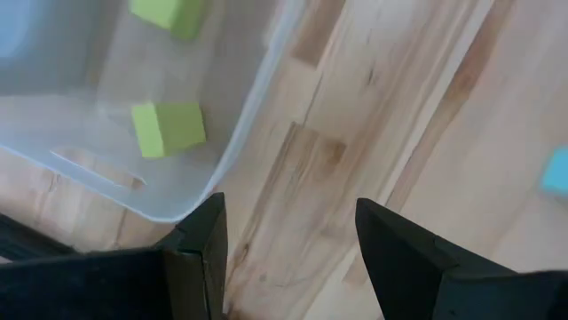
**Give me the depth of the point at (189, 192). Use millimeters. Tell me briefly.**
The distance between the lens and the point at (189, 192) is 223 mm.

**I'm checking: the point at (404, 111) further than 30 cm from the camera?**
no

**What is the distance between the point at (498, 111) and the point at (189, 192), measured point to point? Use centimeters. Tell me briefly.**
Measured in 3D, the distance from the point at (498, 111) to the point at (189, 192) is 22.5 cm.

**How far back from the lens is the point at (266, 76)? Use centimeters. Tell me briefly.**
The distance from the camera to the point at (266, 76) is 20.3 cm.

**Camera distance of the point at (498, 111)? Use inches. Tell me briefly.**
The z-distance from the camera to the point at (498, 111) is 7.4 in.

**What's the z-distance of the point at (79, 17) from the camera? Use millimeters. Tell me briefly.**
The z-distance from the camera to the point at (79, 17) is 212 mm.

